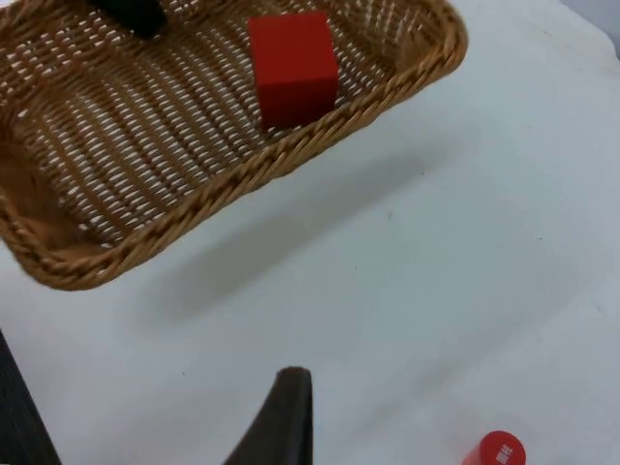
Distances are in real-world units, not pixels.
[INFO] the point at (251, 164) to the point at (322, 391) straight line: 20.3 cm
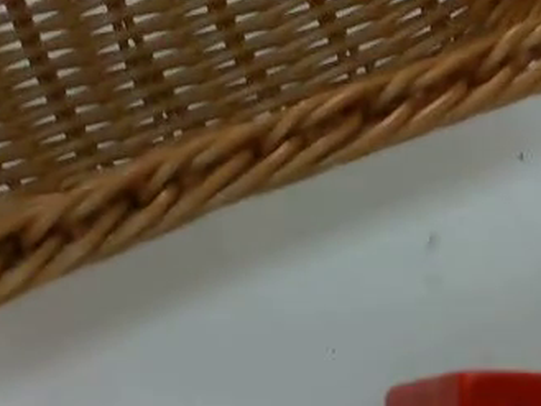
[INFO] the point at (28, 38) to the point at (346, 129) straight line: 17.0 cm
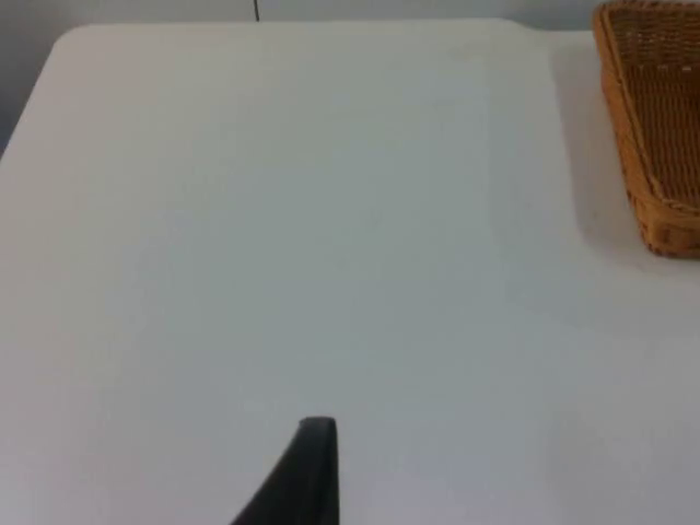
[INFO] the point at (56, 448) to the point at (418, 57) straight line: 51.7 cm
